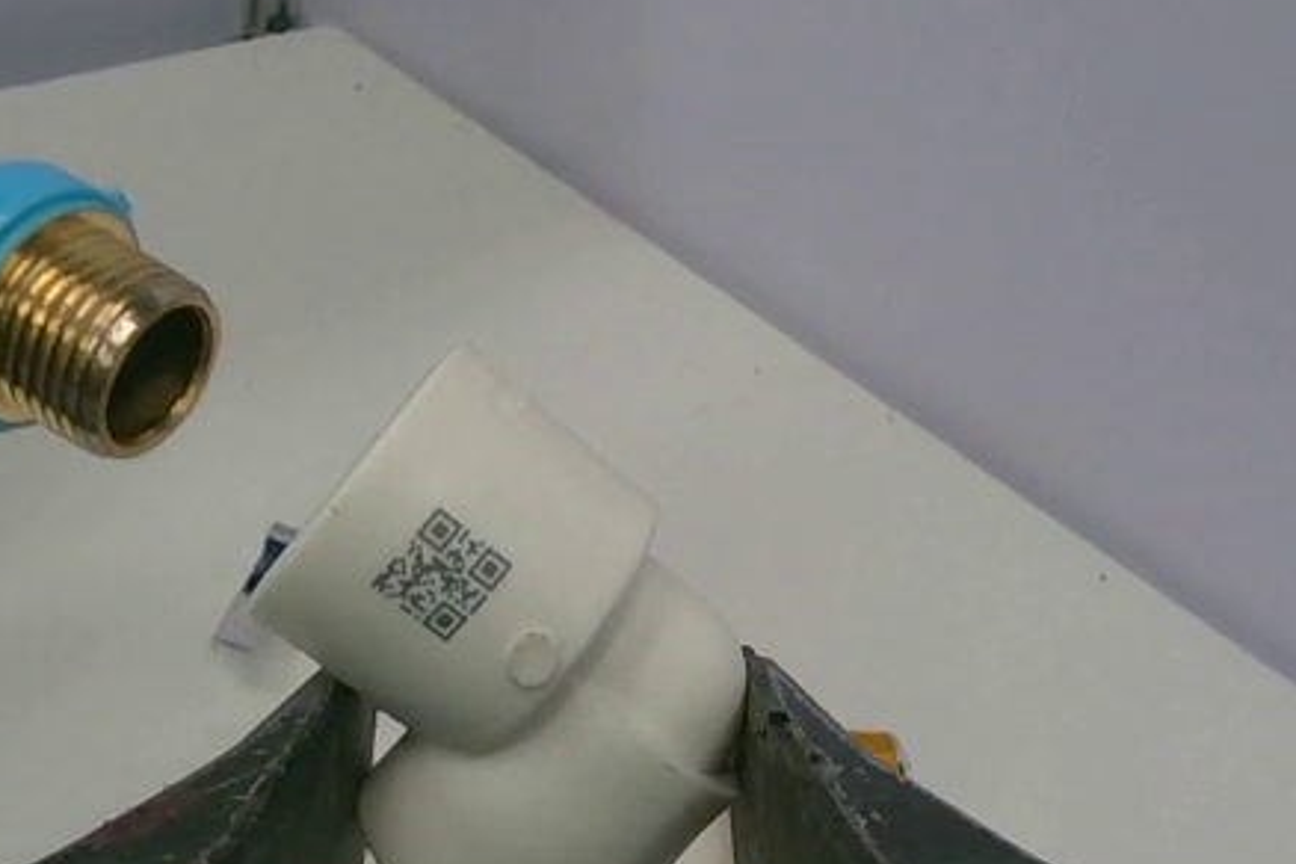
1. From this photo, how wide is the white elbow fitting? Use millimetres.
Around 55 millimeters.
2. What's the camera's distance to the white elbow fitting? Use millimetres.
Around 116 millimeters.
